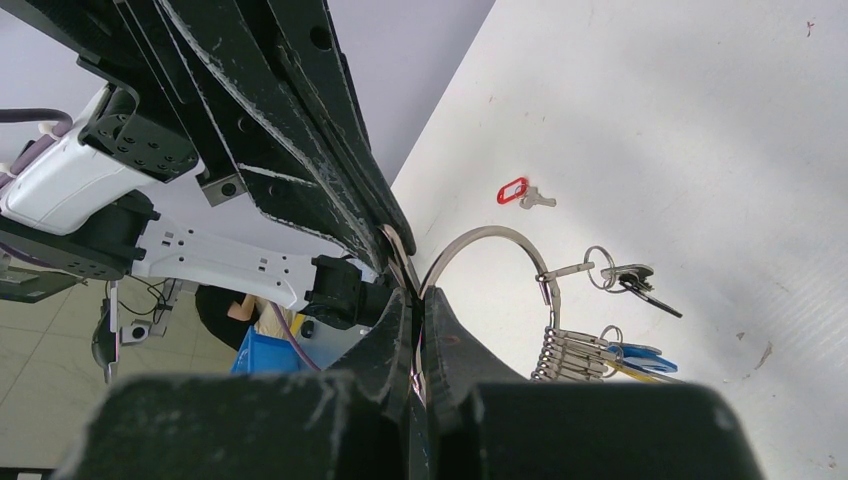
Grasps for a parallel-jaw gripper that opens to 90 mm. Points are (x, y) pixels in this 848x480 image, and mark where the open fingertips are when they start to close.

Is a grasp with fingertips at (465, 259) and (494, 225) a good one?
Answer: No

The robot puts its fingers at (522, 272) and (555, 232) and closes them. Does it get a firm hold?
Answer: Yes

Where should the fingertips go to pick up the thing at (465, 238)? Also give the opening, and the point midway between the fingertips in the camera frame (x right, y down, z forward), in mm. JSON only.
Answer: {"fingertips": [[526, 261], [533, 227]], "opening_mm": 35, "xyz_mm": [105, 1, 433]}

